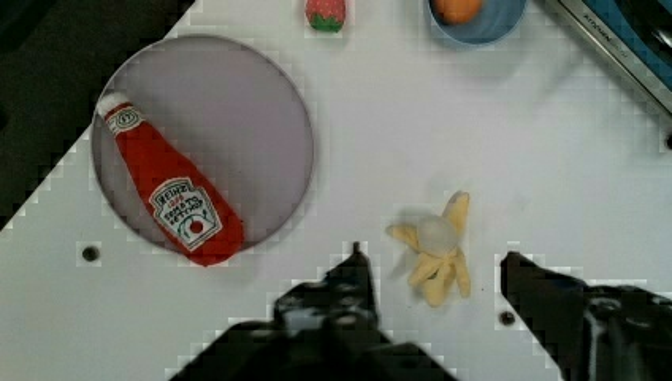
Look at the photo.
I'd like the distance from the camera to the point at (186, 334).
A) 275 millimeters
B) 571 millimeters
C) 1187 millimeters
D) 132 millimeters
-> B)
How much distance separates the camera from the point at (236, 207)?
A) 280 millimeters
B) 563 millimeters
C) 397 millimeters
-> B)
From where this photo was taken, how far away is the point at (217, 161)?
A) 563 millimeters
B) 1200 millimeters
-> A)
